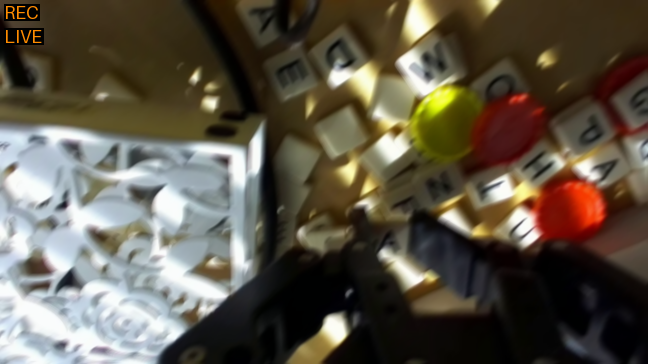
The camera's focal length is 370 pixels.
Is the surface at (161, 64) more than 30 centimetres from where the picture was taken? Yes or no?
No.
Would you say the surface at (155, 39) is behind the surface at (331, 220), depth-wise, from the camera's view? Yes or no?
No.
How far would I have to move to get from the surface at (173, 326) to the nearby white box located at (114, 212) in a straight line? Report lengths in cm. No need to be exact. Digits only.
6
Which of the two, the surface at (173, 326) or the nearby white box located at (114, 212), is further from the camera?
surface at (173, 326)
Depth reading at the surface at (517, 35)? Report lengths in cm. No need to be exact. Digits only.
15
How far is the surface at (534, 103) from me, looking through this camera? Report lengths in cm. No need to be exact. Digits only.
15
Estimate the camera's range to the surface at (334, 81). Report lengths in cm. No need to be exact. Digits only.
16
